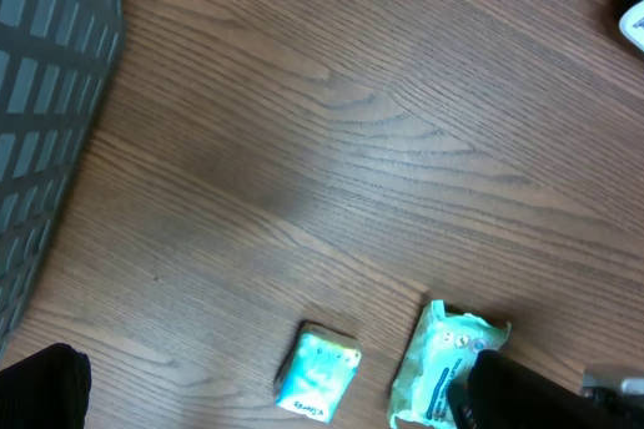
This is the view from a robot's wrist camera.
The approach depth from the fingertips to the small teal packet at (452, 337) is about 0.190 m.
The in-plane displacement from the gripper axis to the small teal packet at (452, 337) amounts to 0.147 m to the right and 0.159 m down.
